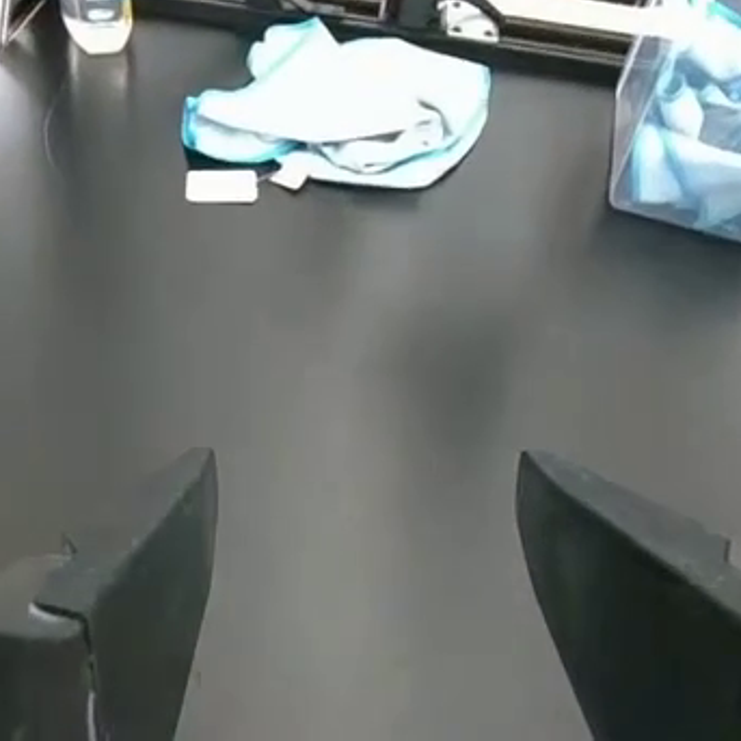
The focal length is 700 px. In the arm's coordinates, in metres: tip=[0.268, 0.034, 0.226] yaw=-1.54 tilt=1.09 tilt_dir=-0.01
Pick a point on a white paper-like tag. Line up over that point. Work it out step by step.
White paper-like tag: at (214, 186)
Spot straight below the gripper: below the image
Gap right in the image ≈ -0.063 m
Gap up in the image ≈ 0.379 m
Image right, in the arm's axes = (cos(yaw), sin(yaw)) = (cos(-1.54), sin(-1.54)) = (0.031, -1.000)
Image up, in the arm's axes = (-sin(yaw), cos(yaw)) = (1.000, 0.031)
Move = gap right × image right + gap up × image up = -0.063 × (0.031, -1.000) + 0.379 × (1.000, 0.031) = (0.377, 0.075) m
Target = tip + move = (0.268, 0.034) + (0.377, 0.075) = (0.645, 0.109) m
Length of the move = √(0.377² + 0.075²) = 0.384 m
Already lined up (within 0.02 m)? 0.384 ≥ 0.02, so no
